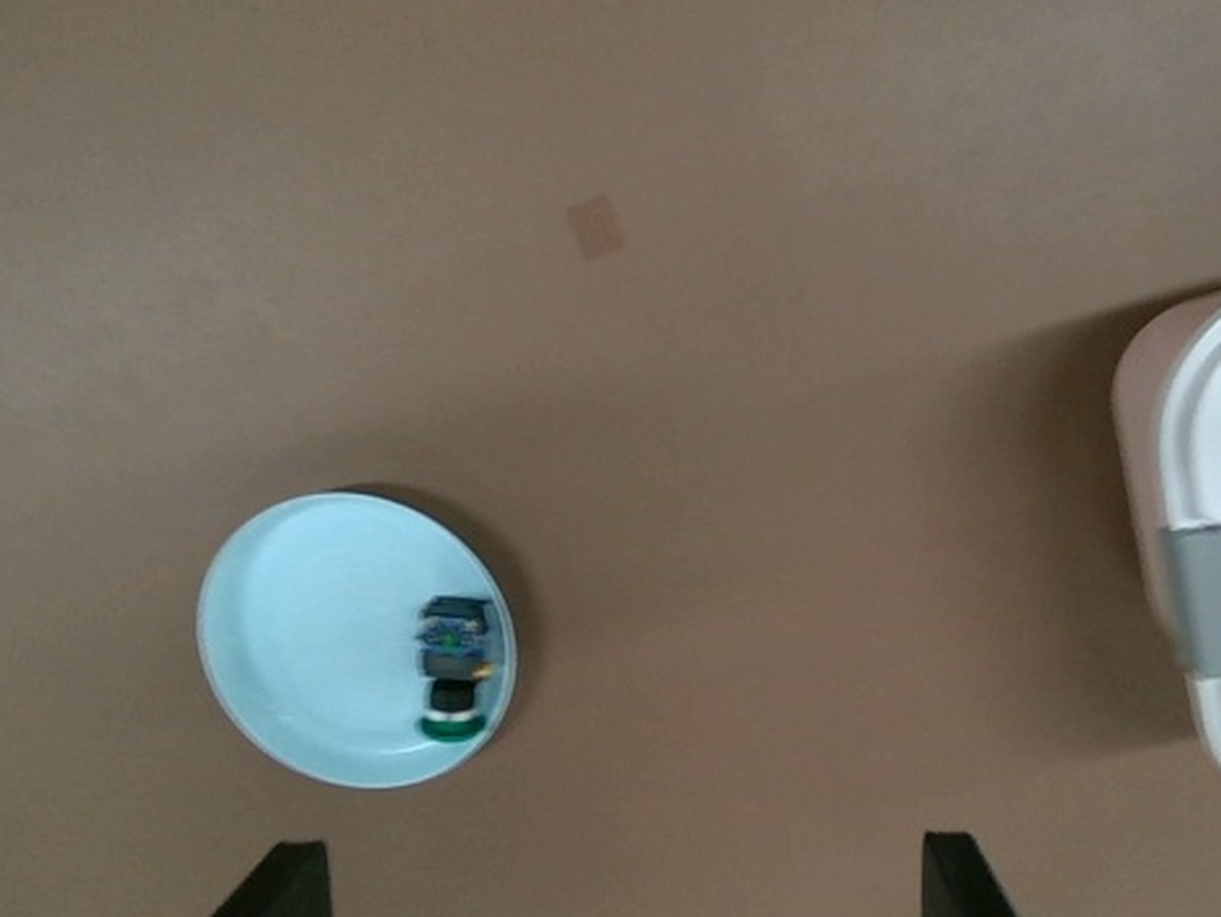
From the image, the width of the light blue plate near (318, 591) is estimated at 19 centimetres.
